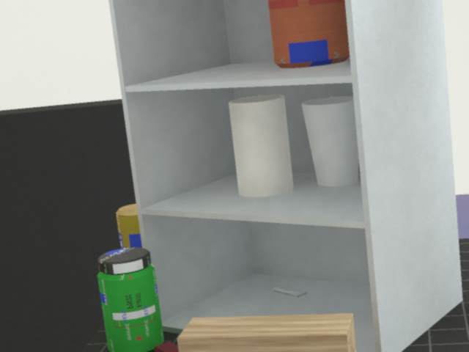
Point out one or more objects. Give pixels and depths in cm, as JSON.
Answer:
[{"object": "jar", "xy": [130, 301], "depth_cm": 102.6}]

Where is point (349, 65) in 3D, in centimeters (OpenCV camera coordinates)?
(12.5, -12.0, 100.3)

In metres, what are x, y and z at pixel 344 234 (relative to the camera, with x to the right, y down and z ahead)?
(0.142, 0.075, 1.183)

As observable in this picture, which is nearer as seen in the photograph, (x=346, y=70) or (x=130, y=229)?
(x=346, y=70)

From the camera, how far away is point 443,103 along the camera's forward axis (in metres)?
1.05

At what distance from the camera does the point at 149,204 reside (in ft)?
3.62

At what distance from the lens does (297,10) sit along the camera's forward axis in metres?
1.03

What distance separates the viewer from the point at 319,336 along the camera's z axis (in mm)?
871

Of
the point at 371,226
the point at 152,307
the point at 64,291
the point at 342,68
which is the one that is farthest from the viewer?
the point at 64,291

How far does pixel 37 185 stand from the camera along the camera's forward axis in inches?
111.72

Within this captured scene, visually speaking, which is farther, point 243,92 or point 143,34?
point 243,92

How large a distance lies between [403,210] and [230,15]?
392 millimetres

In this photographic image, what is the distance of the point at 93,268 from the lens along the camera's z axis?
2.86m

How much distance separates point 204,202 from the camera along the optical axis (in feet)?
3.58

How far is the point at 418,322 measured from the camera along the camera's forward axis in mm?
1006

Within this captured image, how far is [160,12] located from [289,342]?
1.477ft

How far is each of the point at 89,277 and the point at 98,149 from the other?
41.1cm

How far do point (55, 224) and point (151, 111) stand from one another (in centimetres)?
182.3
